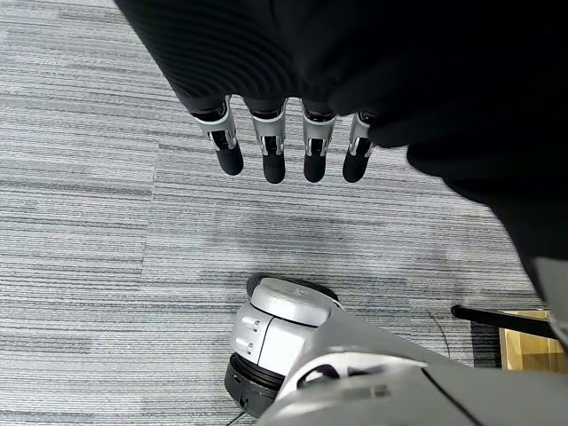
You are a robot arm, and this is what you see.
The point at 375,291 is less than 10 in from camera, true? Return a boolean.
False
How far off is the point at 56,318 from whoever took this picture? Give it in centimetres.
About 49.8 cm.
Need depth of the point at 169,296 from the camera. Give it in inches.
About 20.6 in.
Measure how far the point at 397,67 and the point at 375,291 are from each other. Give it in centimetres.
About 56.1 cm.
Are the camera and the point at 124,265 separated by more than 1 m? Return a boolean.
False
